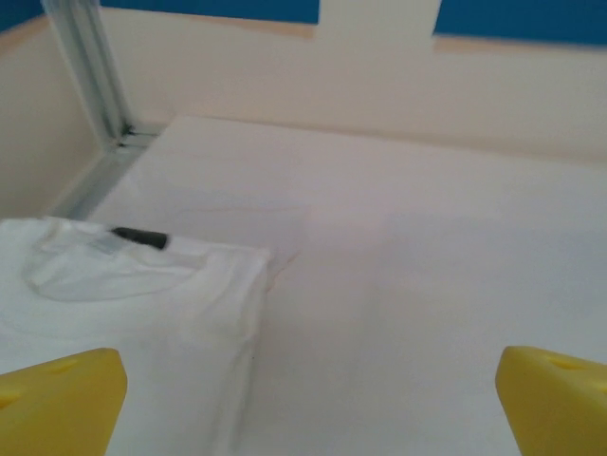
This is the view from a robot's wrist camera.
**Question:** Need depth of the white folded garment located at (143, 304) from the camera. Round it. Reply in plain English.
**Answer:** Depth: 0.24 metres.

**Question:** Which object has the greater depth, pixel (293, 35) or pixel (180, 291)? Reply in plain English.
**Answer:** The more distant is pixel (293, 35).

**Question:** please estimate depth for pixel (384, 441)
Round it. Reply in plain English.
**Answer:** Maybe 0.23 metres.

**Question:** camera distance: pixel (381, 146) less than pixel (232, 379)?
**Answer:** nope

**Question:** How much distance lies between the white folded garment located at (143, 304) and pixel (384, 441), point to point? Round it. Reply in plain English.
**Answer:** Approximately 0.17 metres.

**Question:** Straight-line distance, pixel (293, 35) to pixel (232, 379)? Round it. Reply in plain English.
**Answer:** The distance is about 0.36 metres.

